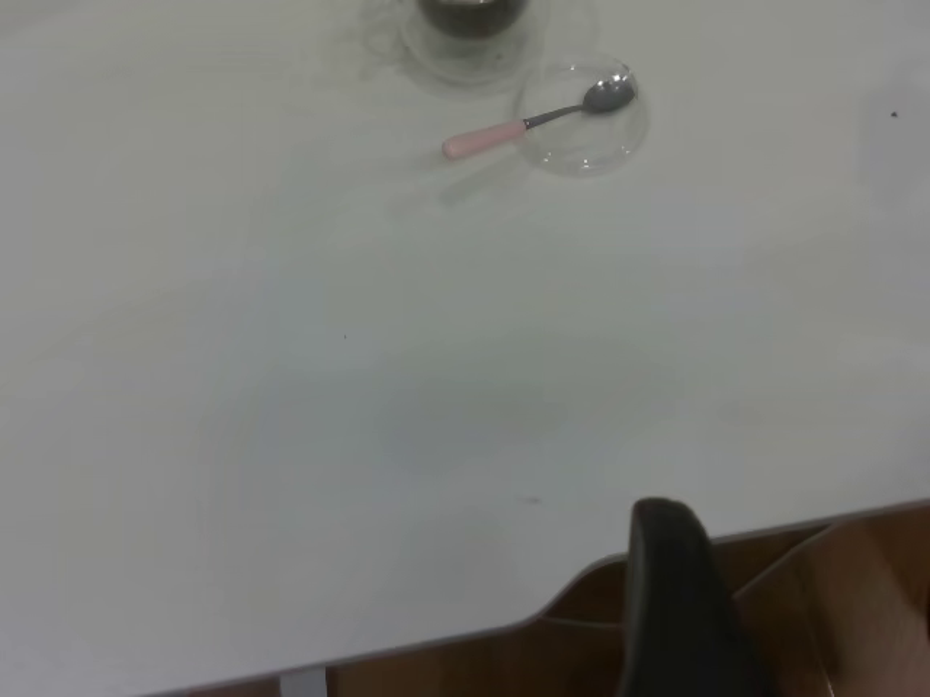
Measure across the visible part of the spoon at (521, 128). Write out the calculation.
Physical size: about 13.2 cm
Edge pixels: (446, 157), (634, 85)
Size in pixels = sqrt((634 - 446)^2 + (157 - 85)^2) = 201 px
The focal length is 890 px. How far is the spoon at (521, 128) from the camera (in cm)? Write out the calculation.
Distance from the camera = focal length * physical size / size in pixels = 890 * 13.2 / 201 = 58.4 cm
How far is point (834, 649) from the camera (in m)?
1.233
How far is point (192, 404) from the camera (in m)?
0.512
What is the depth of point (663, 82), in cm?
58.5
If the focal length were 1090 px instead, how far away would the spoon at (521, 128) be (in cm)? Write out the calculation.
Distance from the camera = focal length * physical size / size in pixels = 1090 * 13.2 / 201 = 71.6 cm
